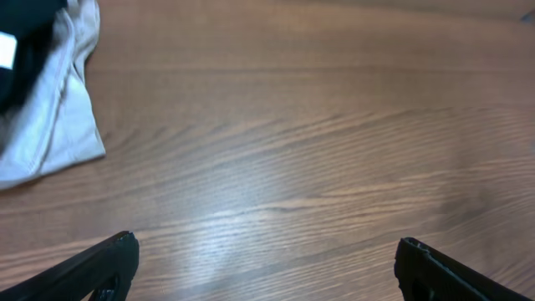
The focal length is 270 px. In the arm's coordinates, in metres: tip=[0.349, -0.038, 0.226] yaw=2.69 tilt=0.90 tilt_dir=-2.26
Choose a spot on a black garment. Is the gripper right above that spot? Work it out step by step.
Black garment: at (27, 15)
Spot straight below the gripper: (206, 262)
Error right in the picture ≈ -0.194 m
Error up in the picture ≈ 0.206 m
Picture right, in the arm's axes = (cos(yaw), sin(yaw)) = (cos(2.69), sin(2.69)) = (-0.900, 0.436)
Picture up, in the arm's axes = (-sin(yaw), cos(yaw)) = (-0.436, -0.900)
Move = error right * picture right + error up * picture up = -0.194 * (-0.900, 0.436) + 0.206 * (-0.436, -0.900) = (0.085, -0.270) m
New position = tip + move = (0.349, -0.038) + (0.085, -0.270) = (0.434, -0.308) m
Distance to move = sqrt(0.085^2 + (-0.270)^2) = 0.283 m
Lined up (within 0.02 m)? 0.283 >= 0.02, so no
